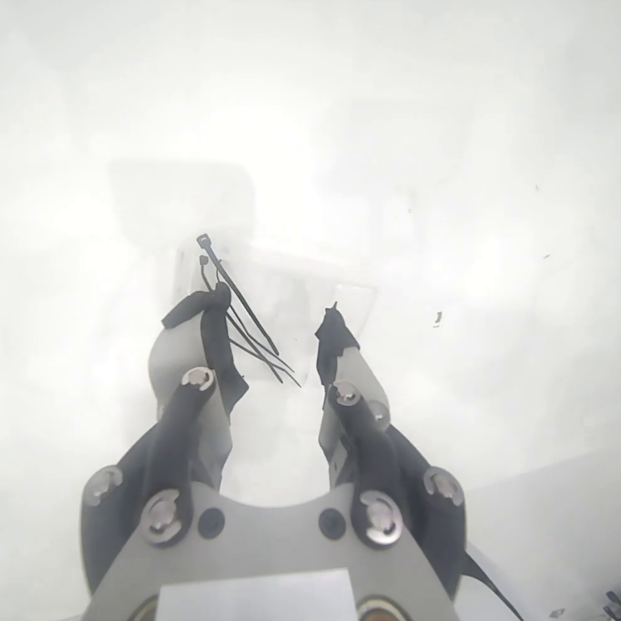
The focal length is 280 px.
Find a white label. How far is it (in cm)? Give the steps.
Location: (293, 616)
Edges: (156, 614), (356, 614)
Size in pixels = 356 − 156 = 200 px
True size ≈ 3.4 cm
Distance from the camera = focal length × true size ÷ size in pixels = 280 × 3.4 ÷ 200 = 4.8 cm
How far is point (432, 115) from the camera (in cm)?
14.5
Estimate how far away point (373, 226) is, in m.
0.164
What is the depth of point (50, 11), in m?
0.115
